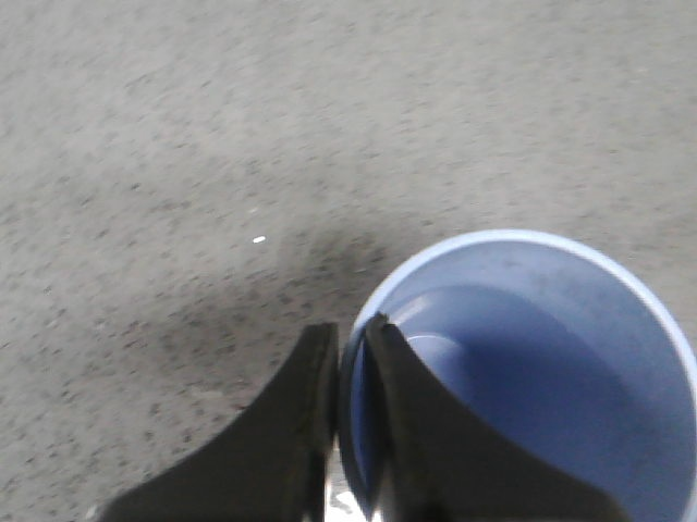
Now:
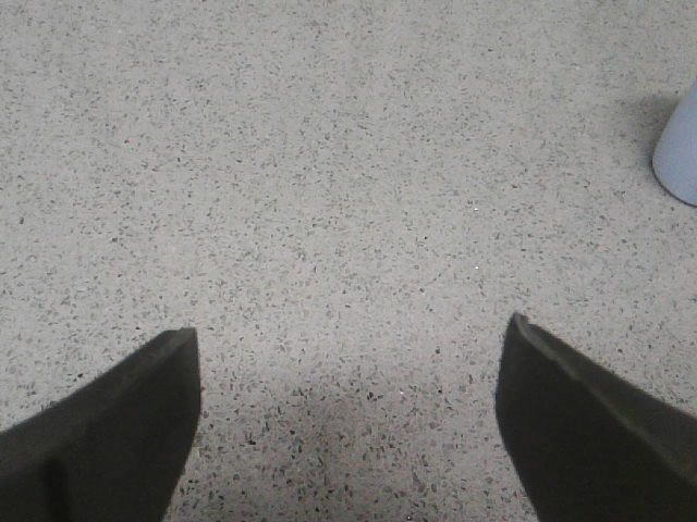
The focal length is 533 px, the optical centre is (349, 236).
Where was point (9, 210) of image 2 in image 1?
out of view
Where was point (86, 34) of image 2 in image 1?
out of view
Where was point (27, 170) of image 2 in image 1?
out of view
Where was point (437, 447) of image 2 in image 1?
out of view
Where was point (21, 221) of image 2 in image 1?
out of view
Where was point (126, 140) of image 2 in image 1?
out of view
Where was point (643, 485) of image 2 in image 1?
on the gripper
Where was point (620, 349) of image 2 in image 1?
out of view
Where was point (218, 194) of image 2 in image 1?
out of view
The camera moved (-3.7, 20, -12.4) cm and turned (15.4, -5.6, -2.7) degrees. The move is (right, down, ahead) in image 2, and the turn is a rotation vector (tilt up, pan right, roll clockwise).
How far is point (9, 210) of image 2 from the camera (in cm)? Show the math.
Match in image 1: out of view, so can't triangulate
Depth by eye: about 27.9 cm
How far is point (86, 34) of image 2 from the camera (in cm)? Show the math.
Match in image 1: out of view, so can't triangulate
Depth by eye: about 34.8 cm
